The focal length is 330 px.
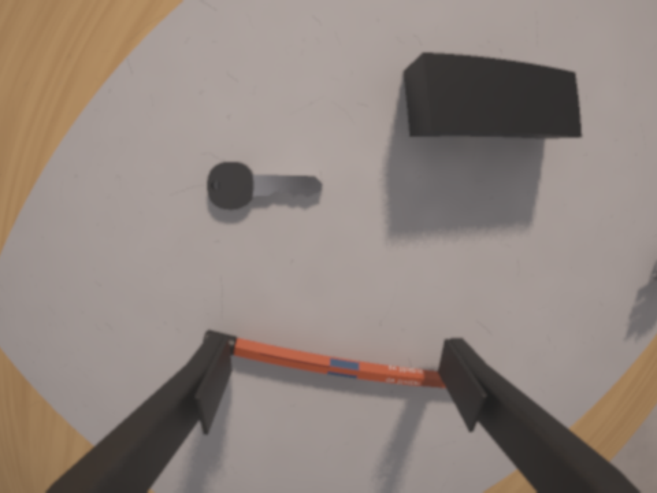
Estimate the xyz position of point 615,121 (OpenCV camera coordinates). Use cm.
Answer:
(15.4, -6.6, 12.3)

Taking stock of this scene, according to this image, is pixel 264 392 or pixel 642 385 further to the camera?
pixel 642 385

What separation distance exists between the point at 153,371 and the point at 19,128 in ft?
0.480

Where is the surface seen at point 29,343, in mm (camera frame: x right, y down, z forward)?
(-178, 58, 137)

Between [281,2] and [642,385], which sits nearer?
[281,2]

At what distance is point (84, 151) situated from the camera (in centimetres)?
11.6

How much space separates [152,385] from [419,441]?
0.148 meters

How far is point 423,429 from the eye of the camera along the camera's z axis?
159 millimetres

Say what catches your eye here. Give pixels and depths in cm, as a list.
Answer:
- block [490,97]: 9.6 cm
- pencil [329,363]: 13.6 cm
- key [252,185]: 12.1 cm

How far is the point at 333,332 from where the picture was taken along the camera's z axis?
0.463ft

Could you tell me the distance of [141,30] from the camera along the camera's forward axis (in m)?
0.107

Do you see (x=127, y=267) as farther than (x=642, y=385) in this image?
No

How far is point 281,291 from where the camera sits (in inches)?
5.33

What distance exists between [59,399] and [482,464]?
0.912 ft

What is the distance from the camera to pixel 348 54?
4.49 inches

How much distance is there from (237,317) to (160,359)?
0.049m

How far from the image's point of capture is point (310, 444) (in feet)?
0.518

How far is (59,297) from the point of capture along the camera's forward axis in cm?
13.2
